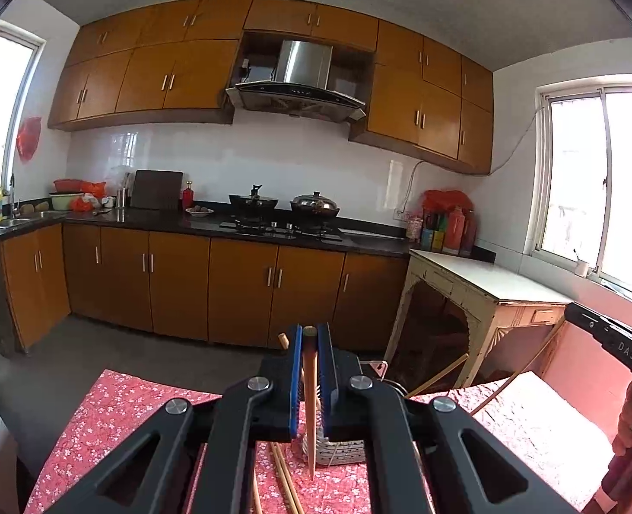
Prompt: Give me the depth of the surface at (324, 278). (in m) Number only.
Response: 1.531

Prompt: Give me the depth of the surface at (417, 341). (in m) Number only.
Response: 1.341

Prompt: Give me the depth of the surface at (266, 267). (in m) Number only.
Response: 1.459

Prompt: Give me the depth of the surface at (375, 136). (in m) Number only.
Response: 1.643

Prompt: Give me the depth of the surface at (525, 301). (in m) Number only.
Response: 0.807

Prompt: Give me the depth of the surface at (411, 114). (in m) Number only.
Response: 1.550

